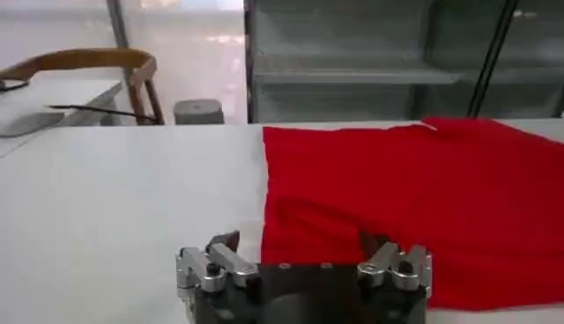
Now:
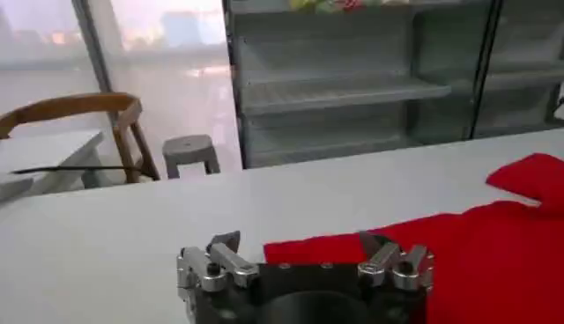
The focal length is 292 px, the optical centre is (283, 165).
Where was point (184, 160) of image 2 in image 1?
[193, 121]
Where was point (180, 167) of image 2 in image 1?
hidden
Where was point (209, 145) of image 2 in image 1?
[218, 110]
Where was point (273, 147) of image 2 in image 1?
[279, 118]
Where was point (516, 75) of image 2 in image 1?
[526, 70]
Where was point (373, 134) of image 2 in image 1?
[377, 115]
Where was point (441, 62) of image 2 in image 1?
[453, 50]
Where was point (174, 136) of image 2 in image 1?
[185, 98]
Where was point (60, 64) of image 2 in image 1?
[79, 15]
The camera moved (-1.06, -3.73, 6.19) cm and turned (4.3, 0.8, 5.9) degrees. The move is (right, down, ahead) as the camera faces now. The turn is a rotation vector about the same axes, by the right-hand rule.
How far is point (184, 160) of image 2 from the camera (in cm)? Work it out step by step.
Match in image 1: (193, 121)
Lens distortion: small
Corrected for the turn = (193, 121) rotated by (-4.3, -0.8, -5.9) degrees = (186, 153)
Disparity in y = 153 − 160 = -7 px, too small to triangulate
Depth ≈ 140.3 cm
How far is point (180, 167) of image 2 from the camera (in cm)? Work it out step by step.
Match in image 1: hidden, so can't triangulate
Depth ≈ 168.5 cm
